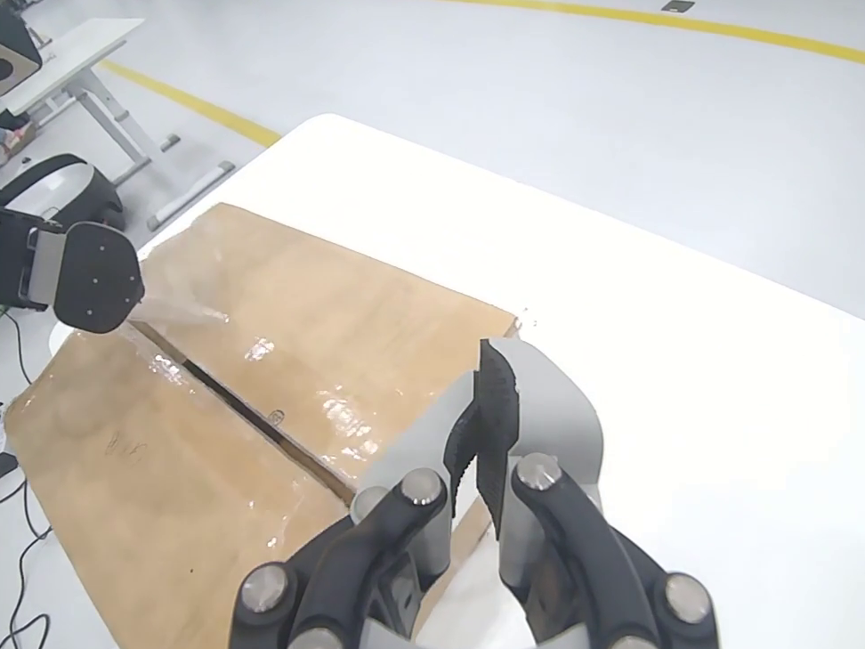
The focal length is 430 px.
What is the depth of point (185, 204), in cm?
190.5
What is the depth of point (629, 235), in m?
0.444
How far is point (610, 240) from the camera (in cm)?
44.8
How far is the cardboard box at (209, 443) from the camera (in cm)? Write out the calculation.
True span ~ 24.0 cm
Endpoints: (95, 606), (345, 250)
Apparent span = sqrt((345 - 95)**2 + (606 - 250)**2) = 435 px
Depth = focal length * true span / apparent span = 430 * 24.0 / 435 = 23.7 cm
